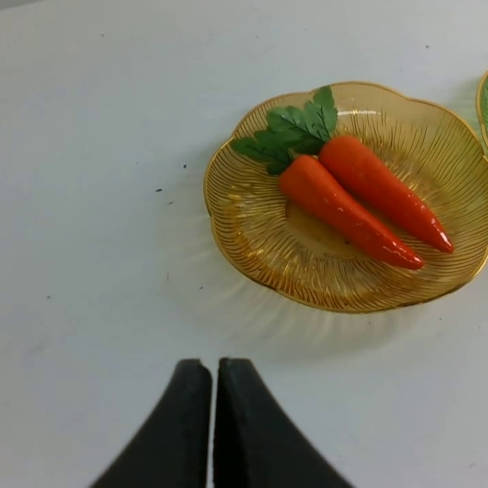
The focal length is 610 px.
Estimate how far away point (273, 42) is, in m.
0.658
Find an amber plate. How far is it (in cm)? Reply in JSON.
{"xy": [279, 246], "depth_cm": 51.1}
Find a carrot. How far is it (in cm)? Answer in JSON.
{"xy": [354, 165], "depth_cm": 49.6}
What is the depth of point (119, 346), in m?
0.492
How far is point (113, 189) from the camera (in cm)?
57.5
